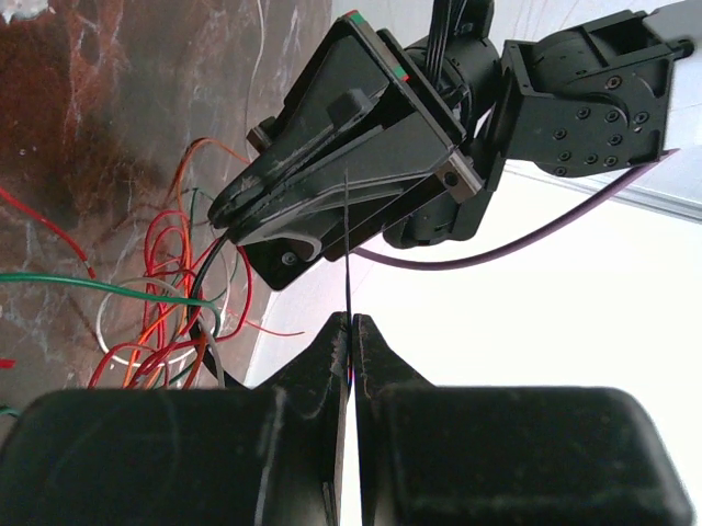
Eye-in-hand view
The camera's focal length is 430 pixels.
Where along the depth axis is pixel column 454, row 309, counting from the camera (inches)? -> 26.3in.
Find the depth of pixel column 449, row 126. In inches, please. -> 6.1in.
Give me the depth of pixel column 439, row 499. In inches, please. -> 1.2in.
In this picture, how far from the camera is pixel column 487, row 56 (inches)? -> 9.0in.
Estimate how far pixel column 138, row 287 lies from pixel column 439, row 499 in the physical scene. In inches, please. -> 9.3in.
